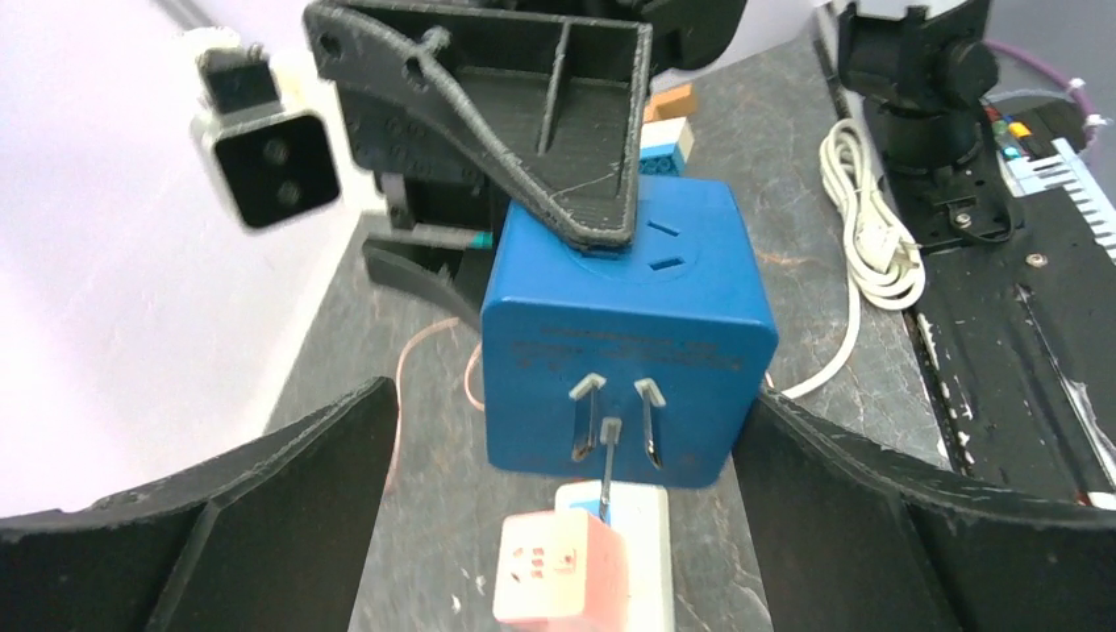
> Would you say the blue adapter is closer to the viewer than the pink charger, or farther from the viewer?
closer
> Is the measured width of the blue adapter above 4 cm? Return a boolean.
True
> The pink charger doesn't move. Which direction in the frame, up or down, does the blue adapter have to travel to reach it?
down
